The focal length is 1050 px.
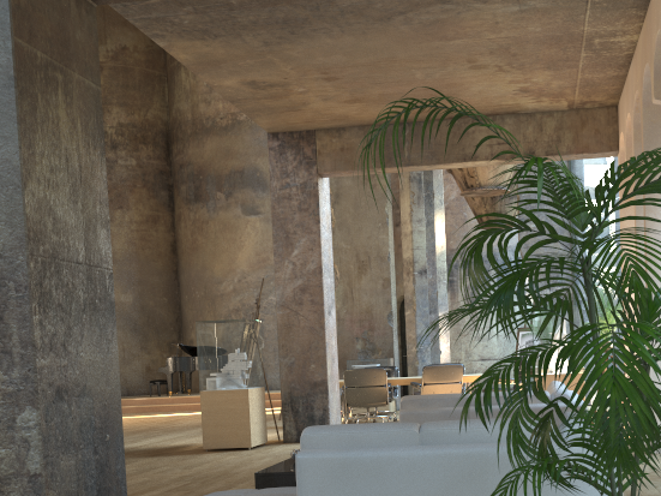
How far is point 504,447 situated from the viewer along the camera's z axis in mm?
4228

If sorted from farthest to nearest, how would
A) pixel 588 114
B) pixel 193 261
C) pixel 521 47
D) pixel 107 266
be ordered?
pixel 193 261
pixel 588 114
pixel 521 47
pixel 107 266

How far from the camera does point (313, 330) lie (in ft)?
43.4

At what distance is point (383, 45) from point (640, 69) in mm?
2389

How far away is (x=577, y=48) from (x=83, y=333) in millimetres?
6070

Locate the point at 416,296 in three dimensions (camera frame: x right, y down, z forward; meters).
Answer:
(1.56, 0.86, 19.12)

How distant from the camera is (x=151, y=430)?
17401mm

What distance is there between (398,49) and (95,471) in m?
5.48

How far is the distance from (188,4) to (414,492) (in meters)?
5.60

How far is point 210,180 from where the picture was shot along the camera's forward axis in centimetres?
2800

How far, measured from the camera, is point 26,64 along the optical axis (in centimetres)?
597

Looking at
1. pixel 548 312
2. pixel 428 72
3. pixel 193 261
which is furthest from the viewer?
pixel 193 261

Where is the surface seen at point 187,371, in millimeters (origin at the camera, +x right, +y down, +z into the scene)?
(-3627, 3126, 26874)

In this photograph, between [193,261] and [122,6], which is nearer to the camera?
[122,6]

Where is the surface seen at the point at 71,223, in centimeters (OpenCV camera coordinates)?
(-149, -12, 629)

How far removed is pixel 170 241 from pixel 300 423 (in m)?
17.1

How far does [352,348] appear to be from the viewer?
20156 mm

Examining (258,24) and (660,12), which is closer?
(660,12)

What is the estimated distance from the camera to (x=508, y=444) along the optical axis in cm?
339

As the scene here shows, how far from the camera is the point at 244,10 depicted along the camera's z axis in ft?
29.6

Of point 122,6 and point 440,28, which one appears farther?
point 440,28

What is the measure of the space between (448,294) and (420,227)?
7.35 metres

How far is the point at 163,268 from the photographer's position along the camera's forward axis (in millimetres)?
29273
